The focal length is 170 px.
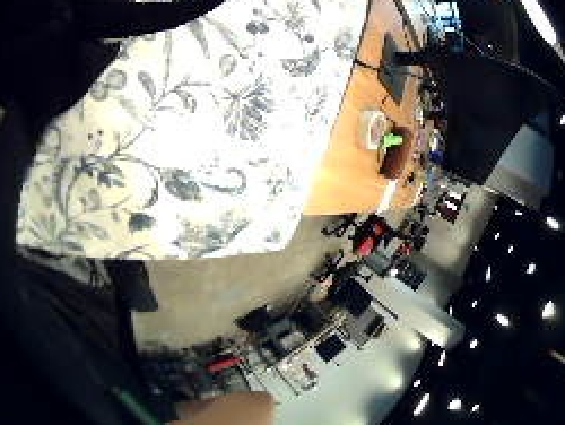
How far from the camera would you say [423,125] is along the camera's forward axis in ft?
2.627

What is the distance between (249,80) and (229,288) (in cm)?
218.8

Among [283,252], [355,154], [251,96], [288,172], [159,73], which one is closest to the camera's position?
[159,73]

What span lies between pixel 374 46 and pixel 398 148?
1.217ft

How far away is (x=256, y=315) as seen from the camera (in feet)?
8.965

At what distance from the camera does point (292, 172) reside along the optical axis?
281mm

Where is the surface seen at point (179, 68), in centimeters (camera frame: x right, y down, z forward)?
(-10.1, -13.7, 11.5)

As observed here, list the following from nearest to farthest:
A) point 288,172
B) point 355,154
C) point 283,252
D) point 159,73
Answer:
point 159,73, point 288,172, point 355,154, point 283,252

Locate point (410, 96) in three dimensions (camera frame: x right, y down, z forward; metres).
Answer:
(0.559, -0.461, 0.532)

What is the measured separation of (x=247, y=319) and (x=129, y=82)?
325.9 cm

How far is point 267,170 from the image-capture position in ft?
0.817

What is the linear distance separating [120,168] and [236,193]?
0.149 meters

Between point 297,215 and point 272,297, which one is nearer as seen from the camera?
point 297,215

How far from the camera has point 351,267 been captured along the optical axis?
2.903m

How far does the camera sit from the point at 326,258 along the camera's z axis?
3.174m

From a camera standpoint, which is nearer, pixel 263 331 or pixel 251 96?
pixel 251 96

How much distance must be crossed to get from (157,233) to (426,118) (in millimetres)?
1335

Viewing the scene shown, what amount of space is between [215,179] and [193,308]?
2.239 metres

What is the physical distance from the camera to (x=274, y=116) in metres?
0.207

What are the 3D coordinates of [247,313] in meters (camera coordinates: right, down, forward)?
(-0.534, 1.652, 2.648)

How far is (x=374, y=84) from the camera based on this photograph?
36.4 centimetres

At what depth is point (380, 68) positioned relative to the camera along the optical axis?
0.339 meters

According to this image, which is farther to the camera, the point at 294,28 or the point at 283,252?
the point at 283,252
